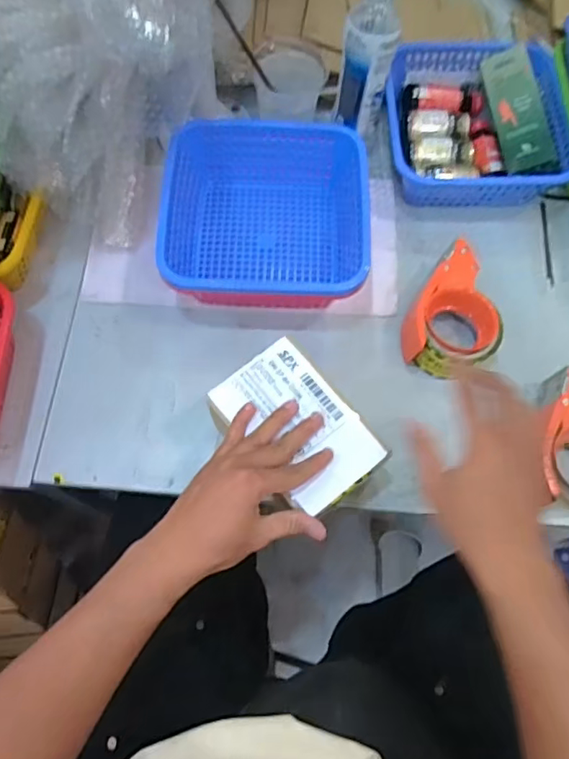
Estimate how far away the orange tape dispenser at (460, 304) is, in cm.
62.4
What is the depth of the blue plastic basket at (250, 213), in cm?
64.8
